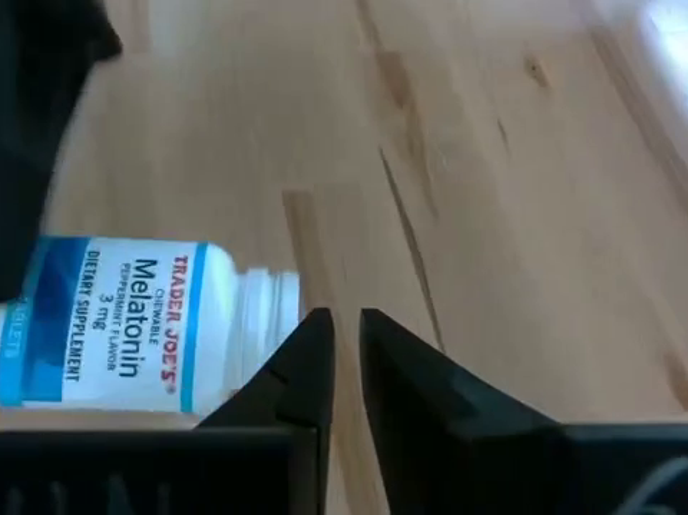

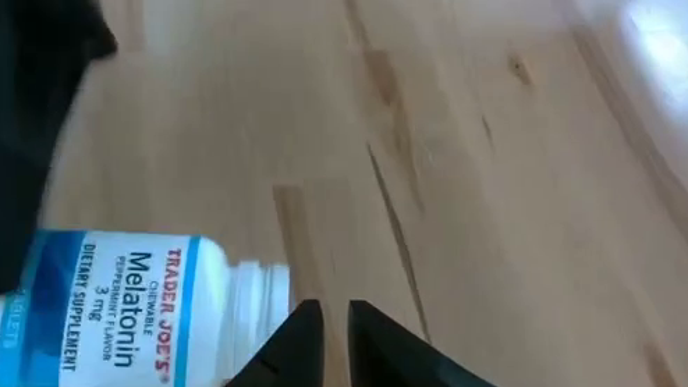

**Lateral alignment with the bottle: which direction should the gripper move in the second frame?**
left

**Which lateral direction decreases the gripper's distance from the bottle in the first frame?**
left

